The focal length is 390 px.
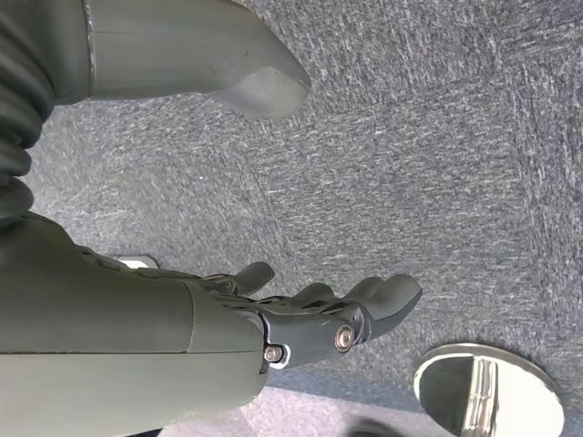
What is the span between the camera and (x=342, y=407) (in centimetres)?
121.6

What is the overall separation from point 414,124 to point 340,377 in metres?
0.792

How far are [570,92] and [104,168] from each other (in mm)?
1090

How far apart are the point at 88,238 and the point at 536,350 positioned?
4.457 ft

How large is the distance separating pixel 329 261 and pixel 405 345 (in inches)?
11.31

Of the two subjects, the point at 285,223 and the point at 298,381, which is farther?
the point at 298,381

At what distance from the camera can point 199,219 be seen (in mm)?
1052

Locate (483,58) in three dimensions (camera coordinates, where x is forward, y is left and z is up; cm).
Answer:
(56.0, -28.1, 23.4)

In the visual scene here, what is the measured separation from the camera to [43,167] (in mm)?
1260

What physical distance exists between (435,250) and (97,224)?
1060mm

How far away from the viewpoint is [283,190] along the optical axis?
34.11 inches

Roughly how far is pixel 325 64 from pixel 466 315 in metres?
0.586

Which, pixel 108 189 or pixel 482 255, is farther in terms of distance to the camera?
pixel 108 189

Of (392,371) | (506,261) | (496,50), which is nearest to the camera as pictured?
(496,50)

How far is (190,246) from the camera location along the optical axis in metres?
1.129

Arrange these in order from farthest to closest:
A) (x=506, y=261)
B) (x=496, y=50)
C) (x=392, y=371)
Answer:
1. (x=392, y=371)
2. (x=506, y=261)
3. (x=496, y=50)

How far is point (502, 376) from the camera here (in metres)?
0.814

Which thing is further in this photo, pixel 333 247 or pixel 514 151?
pixel 333 247

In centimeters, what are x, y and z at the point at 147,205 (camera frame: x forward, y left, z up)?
(111.8, 40.3, 3.6)

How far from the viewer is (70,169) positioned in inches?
47.18

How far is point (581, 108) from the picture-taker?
1.757 feet

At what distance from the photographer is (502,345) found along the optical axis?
81.3 cm

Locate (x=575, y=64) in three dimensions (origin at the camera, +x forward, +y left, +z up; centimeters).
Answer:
(51.4, -38.6, 21.0)
